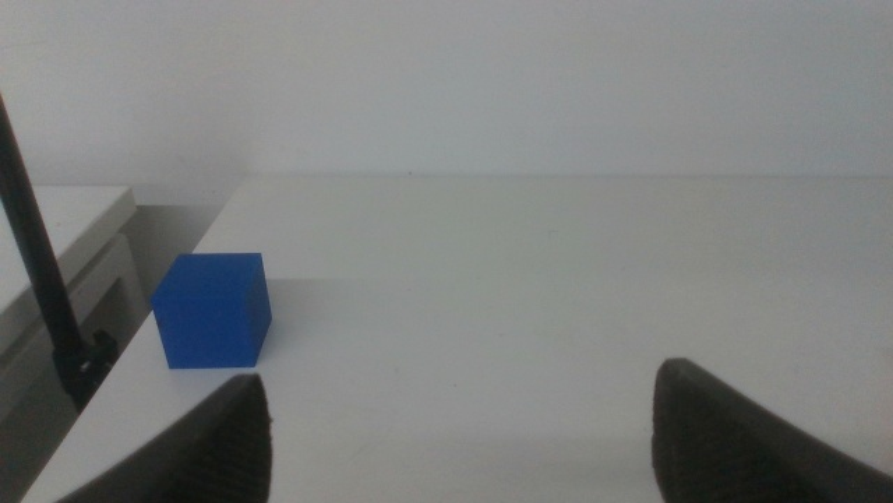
1. The dark thin rod @ (39, 266) never gets reached by a sideways scan starting at the image centre if the scan goes which way, right or left?
right
2. Sweeping the gripper from the image's right edge toward its left edge, which object does it meet first, the blue cube @ (211, 309) or the dark thin rod @ (39, 266)?
the blue cube
3. If the blue cube @ (211, 309) were moved across to the opposite side of the gripper, which way would it go in the image, right or left?
right
